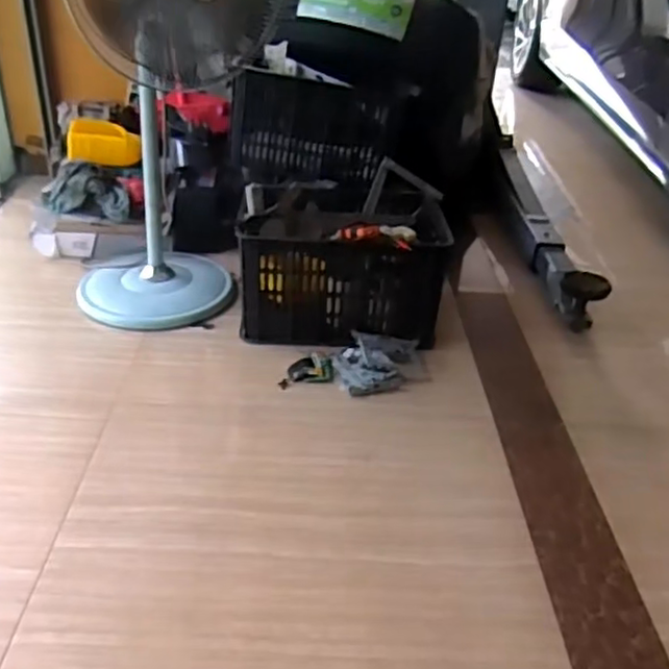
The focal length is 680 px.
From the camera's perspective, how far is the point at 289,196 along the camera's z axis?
160.1 centimetres

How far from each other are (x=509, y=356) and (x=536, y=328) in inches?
5.95

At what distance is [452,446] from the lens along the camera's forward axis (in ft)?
4.61

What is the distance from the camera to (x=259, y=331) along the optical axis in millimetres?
1684

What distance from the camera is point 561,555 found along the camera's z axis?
3.835 feet

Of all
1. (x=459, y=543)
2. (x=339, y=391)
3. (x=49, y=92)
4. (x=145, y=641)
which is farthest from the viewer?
(x=49, y=92)

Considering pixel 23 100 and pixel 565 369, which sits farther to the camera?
pixel 23 100

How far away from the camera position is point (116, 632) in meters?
1.01

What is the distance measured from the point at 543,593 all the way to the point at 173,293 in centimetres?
117.9

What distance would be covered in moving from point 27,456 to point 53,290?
107.3cm

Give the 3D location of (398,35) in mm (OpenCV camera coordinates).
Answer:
(185, -863, 1971)

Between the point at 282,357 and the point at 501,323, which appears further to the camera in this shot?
the point at 501,323

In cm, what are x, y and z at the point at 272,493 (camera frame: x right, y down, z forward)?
(-11.4, 29.2, 125.2)

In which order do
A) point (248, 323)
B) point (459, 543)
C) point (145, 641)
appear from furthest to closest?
point (248, 323)
point (459, 543)
point (145, 641)

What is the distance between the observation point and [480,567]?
1112 millimetres

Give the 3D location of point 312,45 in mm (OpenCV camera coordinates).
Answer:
(-67, -860, 2028)

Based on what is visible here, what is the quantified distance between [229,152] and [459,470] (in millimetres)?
1249

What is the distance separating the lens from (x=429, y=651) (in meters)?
0.98

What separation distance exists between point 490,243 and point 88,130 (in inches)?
54.46

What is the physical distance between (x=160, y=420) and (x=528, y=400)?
81.4 cm

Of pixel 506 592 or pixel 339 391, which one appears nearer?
pixel 506 592

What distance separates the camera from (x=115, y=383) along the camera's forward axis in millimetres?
1550

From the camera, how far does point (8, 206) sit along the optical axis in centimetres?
254.6
